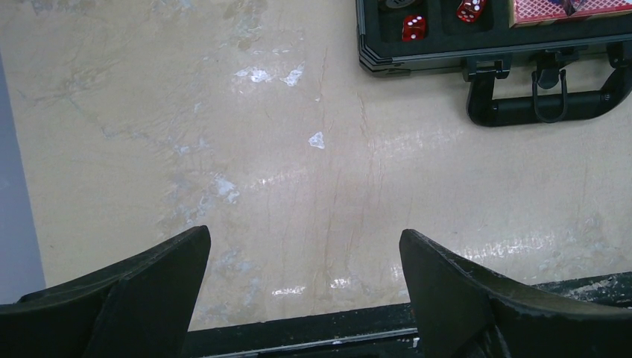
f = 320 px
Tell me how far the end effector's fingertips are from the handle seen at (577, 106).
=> 0.291 m
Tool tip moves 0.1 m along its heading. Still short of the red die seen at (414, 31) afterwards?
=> Yes
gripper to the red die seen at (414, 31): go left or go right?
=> Right
